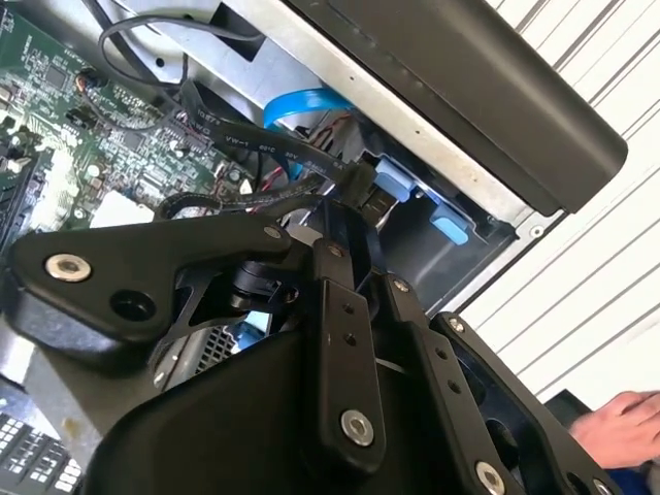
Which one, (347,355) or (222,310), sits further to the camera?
(222,310)

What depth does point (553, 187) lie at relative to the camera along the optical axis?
0.476 ft

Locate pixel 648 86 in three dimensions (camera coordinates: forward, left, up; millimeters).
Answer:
(284, -225, 113)

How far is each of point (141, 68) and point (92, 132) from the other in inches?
2.37

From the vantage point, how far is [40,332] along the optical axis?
6.5cm

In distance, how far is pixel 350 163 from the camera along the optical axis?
12.9cm

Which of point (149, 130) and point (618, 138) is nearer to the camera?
point (618, 138)

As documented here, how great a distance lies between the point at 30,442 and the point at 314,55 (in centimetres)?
41.9

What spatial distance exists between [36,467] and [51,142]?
0.888 feet

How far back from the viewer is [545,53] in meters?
0.277

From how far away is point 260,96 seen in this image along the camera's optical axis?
7.89 inches

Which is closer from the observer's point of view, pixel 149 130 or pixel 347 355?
pixel 347 355

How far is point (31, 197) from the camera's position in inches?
12.32

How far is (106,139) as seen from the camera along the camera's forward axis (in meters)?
0.292

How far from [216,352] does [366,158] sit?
17.3 centimetres

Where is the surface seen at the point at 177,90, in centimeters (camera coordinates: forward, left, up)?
(27.8, 10.3, 10.6)

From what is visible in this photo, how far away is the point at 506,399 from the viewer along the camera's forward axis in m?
0.099
